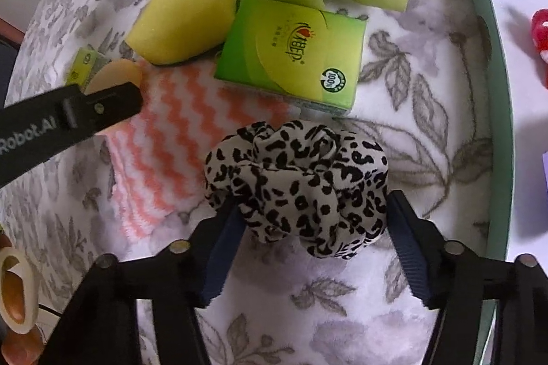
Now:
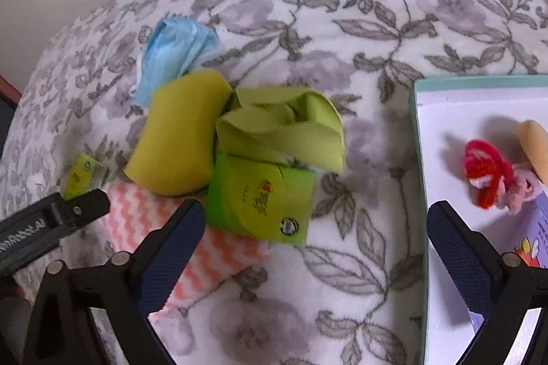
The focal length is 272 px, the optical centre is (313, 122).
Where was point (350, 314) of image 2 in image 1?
hidden
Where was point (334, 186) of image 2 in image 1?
[384, 46]
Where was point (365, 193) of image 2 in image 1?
[422, 58]
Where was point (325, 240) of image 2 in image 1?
[374, 111]
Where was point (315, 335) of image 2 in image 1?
[355, 244]
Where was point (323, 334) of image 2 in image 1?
[366, 242]
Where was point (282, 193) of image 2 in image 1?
[324, 39]
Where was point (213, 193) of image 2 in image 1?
[234, 38]
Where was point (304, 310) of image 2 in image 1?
hidden
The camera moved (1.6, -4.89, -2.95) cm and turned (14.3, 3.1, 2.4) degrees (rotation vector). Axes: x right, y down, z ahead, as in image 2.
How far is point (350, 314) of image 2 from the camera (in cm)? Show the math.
Match in image 1: hidden, so can't triangulate
Estimated depth: about 13.7 cm
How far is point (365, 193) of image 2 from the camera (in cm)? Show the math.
Match in image 1: (422, 58)
Lens distortion: too large to triangulate
Estimated depth: about 17.0 cm
